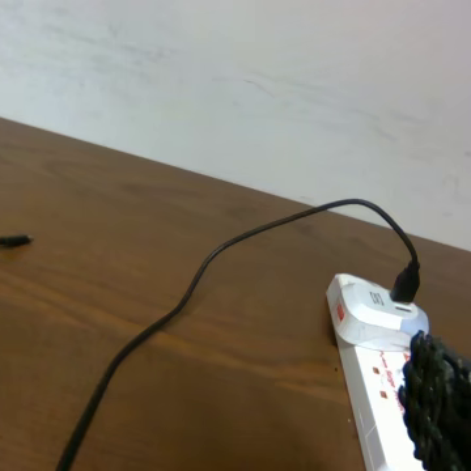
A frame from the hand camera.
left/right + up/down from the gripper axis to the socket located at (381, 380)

Right 14.4cm, down 16.0cm

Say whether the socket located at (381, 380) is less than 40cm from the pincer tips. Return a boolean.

True

